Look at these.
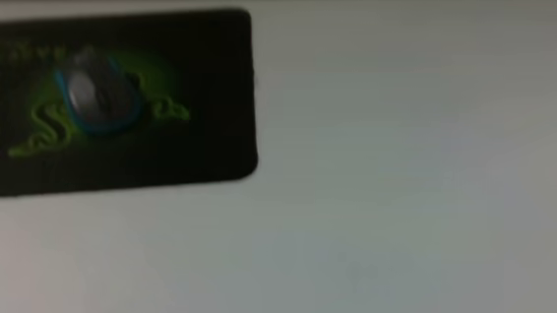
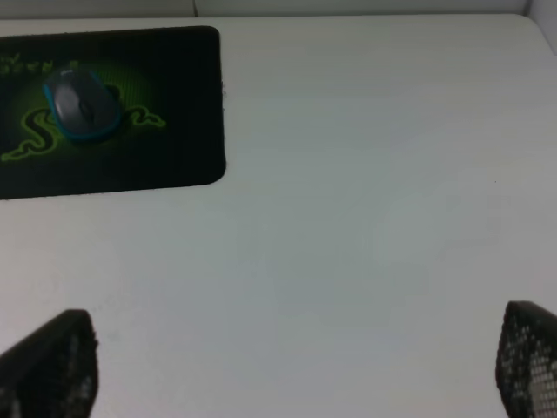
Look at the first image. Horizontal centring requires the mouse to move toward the right.
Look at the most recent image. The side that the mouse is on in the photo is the left.
